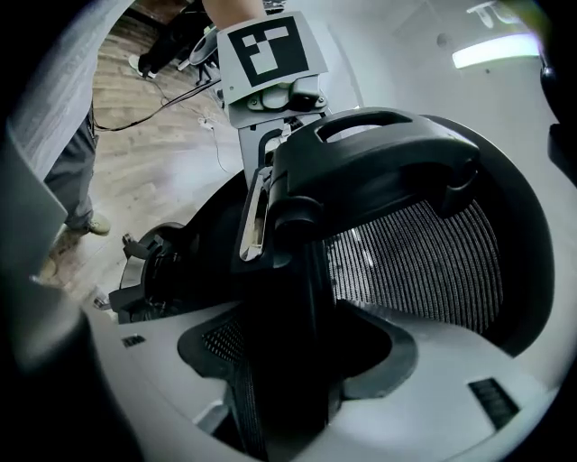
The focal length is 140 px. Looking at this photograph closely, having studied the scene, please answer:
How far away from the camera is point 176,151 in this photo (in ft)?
3.928

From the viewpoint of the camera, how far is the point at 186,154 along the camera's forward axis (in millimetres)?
1332

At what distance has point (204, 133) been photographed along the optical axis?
1641 mm

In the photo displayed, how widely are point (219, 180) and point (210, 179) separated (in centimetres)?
17.7

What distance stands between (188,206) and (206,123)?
1553 millimetres

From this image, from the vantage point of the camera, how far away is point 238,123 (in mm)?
141

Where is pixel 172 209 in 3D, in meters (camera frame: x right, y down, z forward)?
(-1.182, -0.215, 1.131)

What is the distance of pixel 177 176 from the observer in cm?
120.8

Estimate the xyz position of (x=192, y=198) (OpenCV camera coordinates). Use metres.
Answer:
(-1.133, -0.386, 1.385)

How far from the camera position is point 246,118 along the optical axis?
0.454 ft

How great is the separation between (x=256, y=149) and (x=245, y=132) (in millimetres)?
27

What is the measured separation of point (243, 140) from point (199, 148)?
6.923 feet

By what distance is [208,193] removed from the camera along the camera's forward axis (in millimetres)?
1639

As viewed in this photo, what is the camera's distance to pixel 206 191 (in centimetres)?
160.9

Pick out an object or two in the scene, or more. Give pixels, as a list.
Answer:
- mesh [424, 263]
